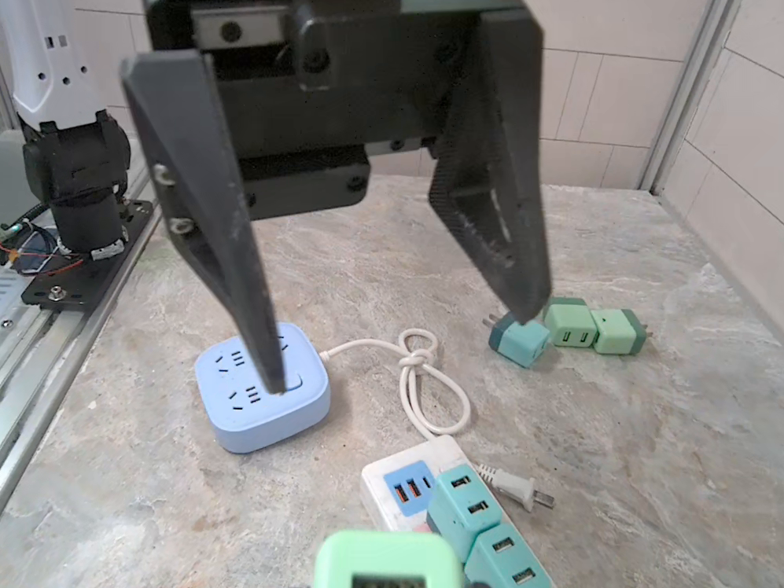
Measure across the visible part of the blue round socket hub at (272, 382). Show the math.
Real span ≈ 9.8 cm
Endpoints: (205, 409), (322, 363)
Span in the image = √((322 − 205)² + (409 − 363)²) = 126 px
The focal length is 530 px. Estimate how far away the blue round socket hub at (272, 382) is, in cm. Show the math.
Distance from the camera = focal length × real span / span in the image = 530 × 9.8 / 126 = 41.2 cm
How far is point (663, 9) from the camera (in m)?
0.749
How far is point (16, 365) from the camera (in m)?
0.469
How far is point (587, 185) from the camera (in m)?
0.903
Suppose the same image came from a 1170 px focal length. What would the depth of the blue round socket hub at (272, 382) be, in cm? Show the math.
Distance from the camera = focal length × real span / span in the image = 1170 × 9.8 / 126 = 91.0 cm
